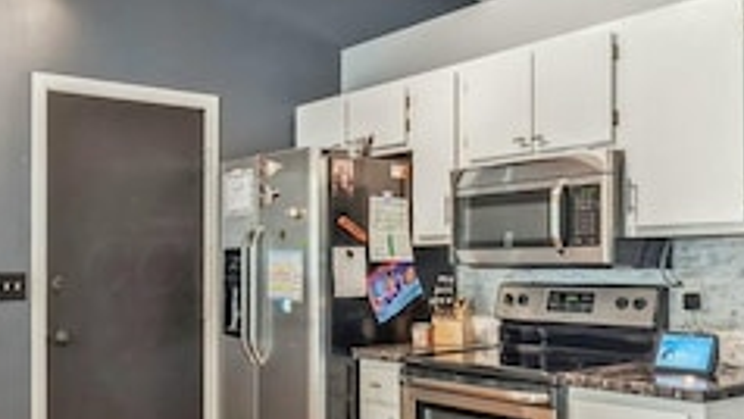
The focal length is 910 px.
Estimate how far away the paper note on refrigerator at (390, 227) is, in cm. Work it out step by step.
Endpoints: (388, 192), (389, 262)
Physical size ≈ 30.3 cm
Apparent size = √((389 - 388)² + (262 - 192)²) = 70 px
Depth = focal length × physical size / apparent size = 910 × 30.3 / 70 = 393.9 cm
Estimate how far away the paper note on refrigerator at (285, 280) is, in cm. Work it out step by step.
Endpoints: (285, 249), (285, 313)
Physical size ≈ 27.4 cm
Apparent size = 313 - 249 = 64 px
Depth = focal length × physical size / apparent size = 910 × 27.4 / 64 = 389.6 cm
